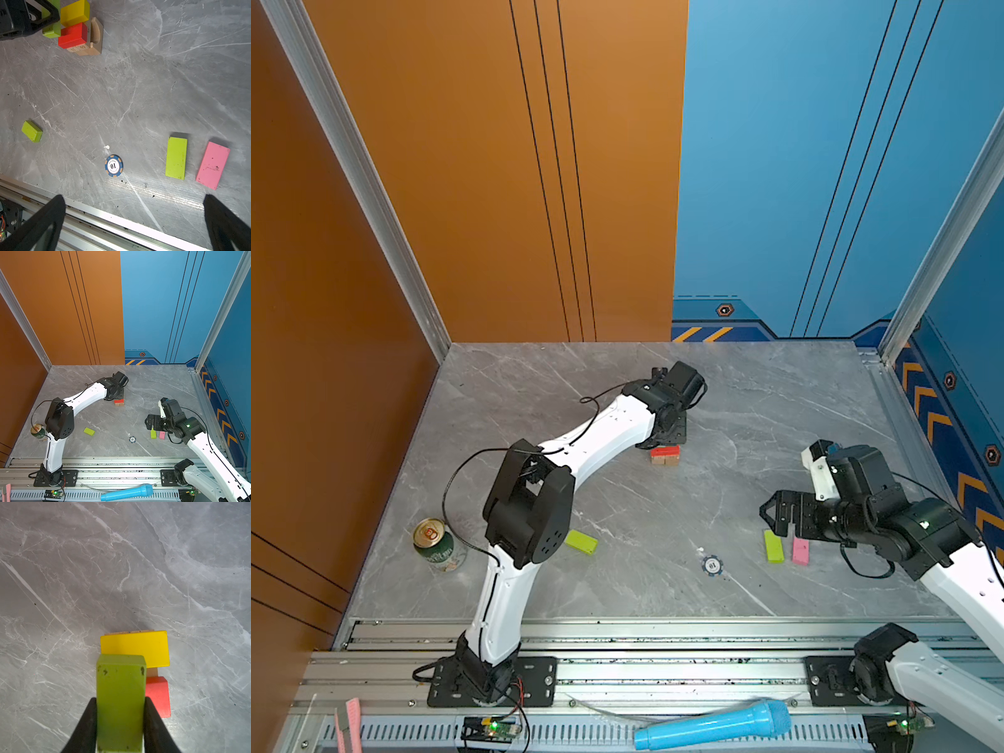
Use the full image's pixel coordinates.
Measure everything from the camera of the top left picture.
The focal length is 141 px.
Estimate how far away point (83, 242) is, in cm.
30.1
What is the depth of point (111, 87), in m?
0.296
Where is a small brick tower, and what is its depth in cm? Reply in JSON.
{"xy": [78, 34], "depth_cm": 25.8}
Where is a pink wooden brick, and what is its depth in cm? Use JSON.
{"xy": [212, 165], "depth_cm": 20.5}
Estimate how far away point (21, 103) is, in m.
0.409
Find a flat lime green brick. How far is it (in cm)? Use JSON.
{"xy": [176, 160], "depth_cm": 22.5}
